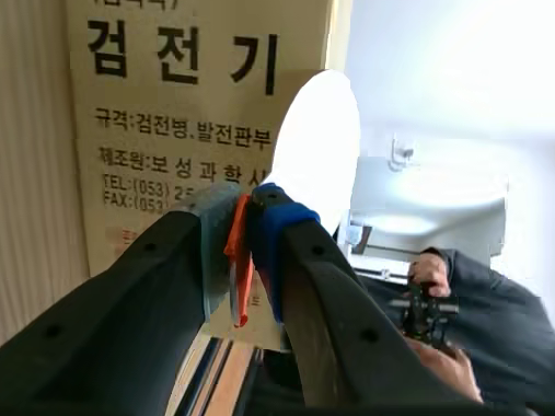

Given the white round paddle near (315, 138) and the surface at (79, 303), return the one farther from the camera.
the white round paddle near (315, 138)

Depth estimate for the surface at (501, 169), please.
2.604 metres

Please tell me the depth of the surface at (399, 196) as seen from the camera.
2.936 metres

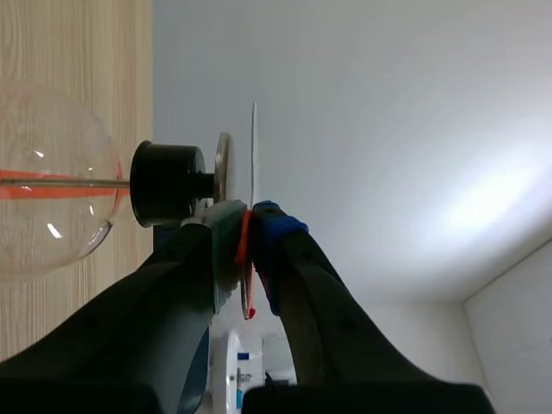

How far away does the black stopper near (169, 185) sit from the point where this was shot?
0.148 metres

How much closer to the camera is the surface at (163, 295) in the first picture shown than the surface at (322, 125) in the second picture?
1.195 metres

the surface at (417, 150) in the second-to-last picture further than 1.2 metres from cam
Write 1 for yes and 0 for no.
1

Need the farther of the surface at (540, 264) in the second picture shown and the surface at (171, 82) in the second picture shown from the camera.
the surface at (540, 264) in the second picture shown

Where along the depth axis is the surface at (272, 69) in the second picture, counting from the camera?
1.081 metres

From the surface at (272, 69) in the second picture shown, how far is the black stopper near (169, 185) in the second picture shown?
1.023 metres

